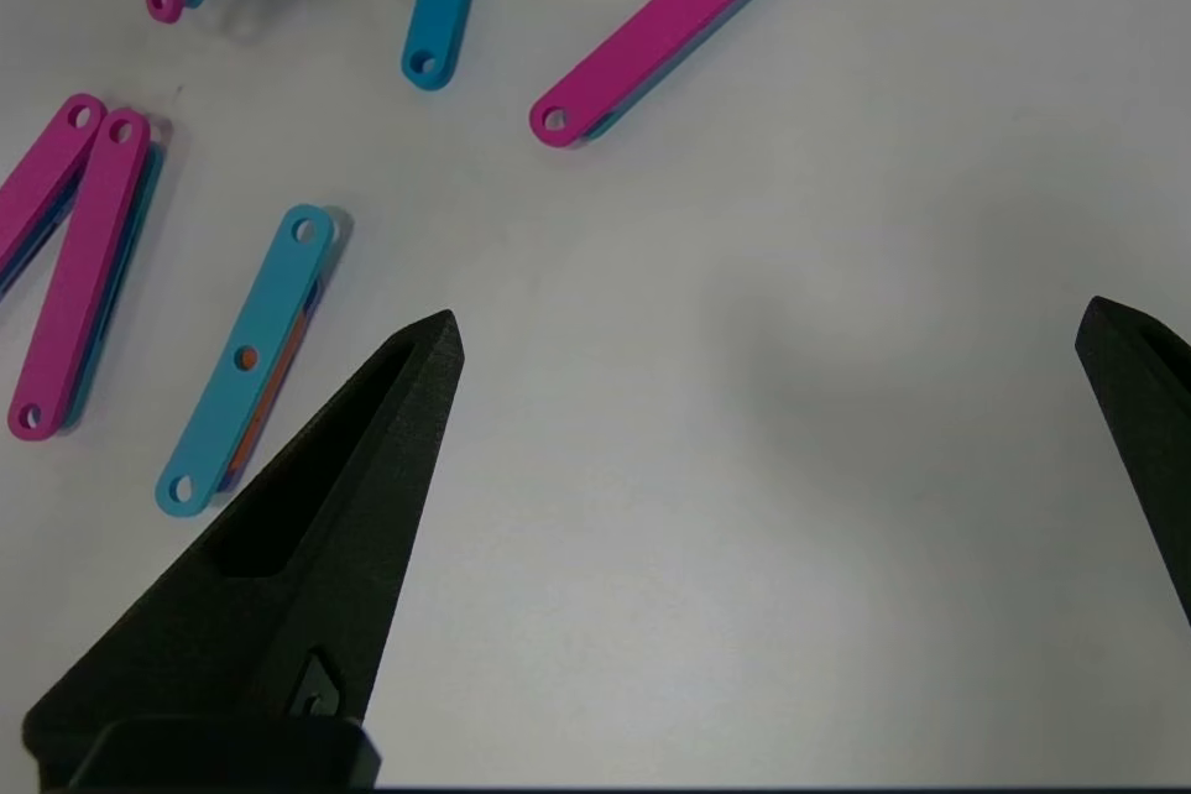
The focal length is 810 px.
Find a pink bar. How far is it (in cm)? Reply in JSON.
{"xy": [40, 407], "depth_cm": 29.4}
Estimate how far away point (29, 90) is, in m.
0.33
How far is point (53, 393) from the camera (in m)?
0.29
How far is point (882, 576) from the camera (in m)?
0.26
